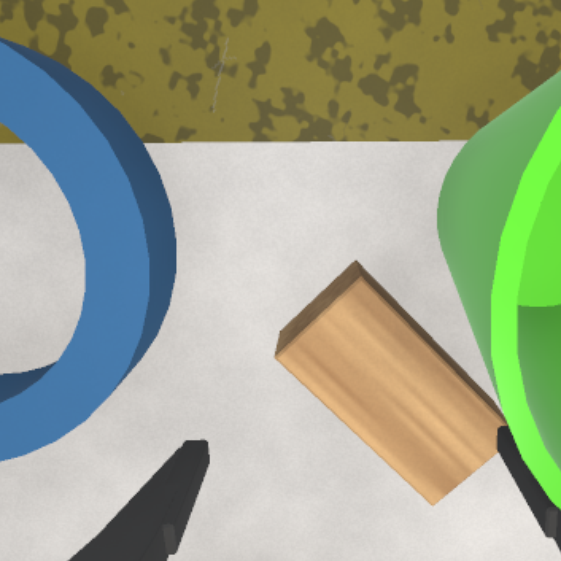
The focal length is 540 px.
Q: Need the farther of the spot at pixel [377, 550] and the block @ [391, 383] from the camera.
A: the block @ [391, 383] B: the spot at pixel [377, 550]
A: B: the spot at pixel [377, 550]
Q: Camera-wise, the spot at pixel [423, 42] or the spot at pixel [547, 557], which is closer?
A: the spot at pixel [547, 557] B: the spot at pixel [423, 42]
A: B: the spot at pixel [423, 42]
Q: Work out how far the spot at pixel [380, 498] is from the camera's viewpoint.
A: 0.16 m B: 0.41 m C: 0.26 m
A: A: 0.16 m
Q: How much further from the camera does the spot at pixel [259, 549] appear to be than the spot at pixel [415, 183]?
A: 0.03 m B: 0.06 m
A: A: 0.03 m
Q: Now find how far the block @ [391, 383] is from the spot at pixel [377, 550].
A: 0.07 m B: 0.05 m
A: A: 0.07 m
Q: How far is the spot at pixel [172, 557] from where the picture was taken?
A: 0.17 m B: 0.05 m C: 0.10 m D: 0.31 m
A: A: 0.17 m
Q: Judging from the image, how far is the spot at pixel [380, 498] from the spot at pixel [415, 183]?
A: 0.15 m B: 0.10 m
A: B: 0.10 m
